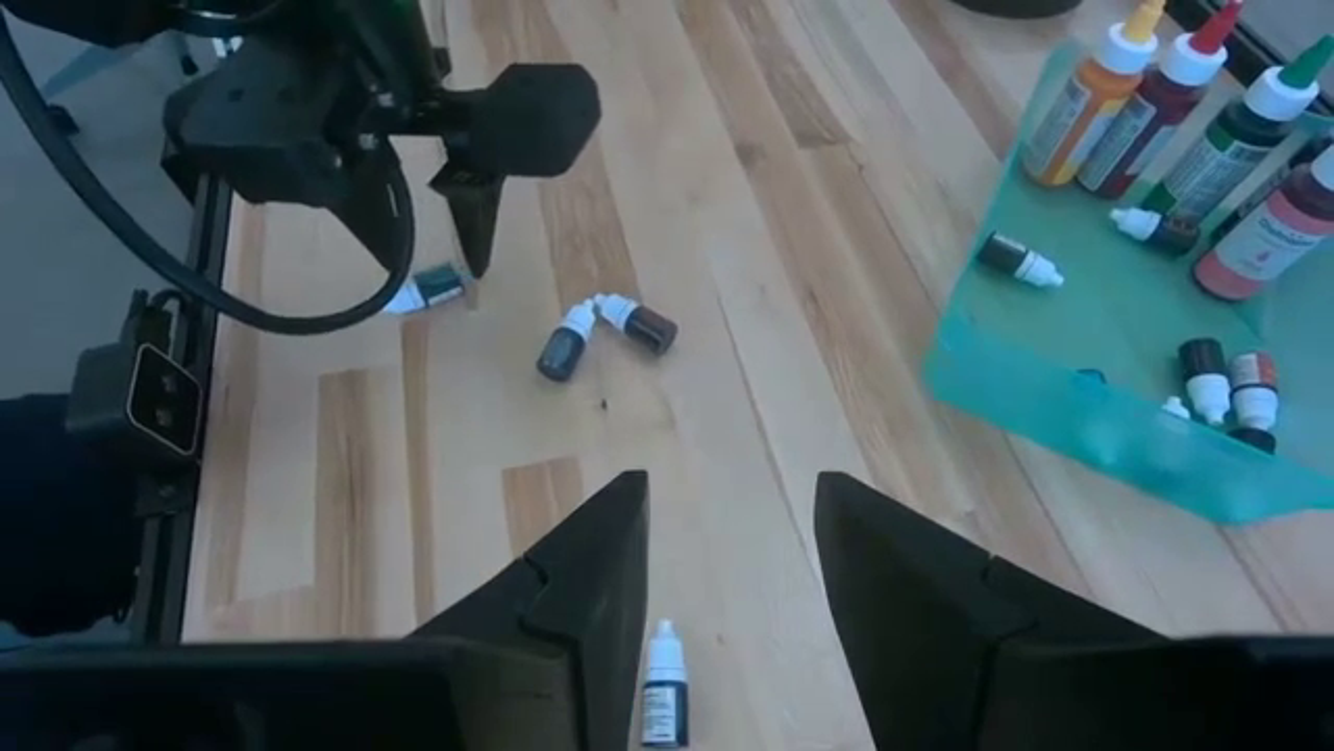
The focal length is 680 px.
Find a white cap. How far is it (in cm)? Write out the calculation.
Position in the image: (663, 645)
Endpoints: (667, 620), (667, 679)
Apparent size = 679 - 620 = 59 px
True size ~ 2.4 cm
Distance = focal length * true size / apparent size = 680 * 2.4 / 59 = 27.7 cm
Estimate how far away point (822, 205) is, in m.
0.430
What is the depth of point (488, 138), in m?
0.268
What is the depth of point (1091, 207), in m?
0.436
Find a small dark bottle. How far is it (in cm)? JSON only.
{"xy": [557, 361], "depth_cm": 34.5}
